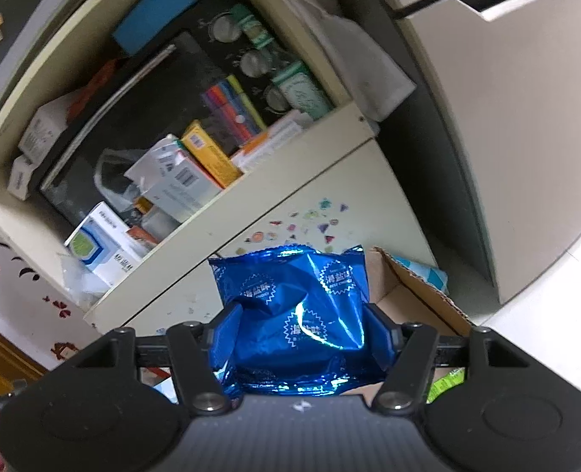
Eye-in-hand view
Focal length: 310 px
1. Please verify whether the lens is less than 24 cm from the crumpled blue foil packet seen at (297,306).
Yes
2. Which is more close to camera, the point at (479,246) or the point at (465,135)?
The point at (465,135)
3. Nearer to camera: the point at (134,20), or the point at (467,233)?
The point at (134,20)
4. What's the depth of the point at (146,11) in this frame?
32.4 cm
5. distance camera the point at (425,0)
22.2 cm
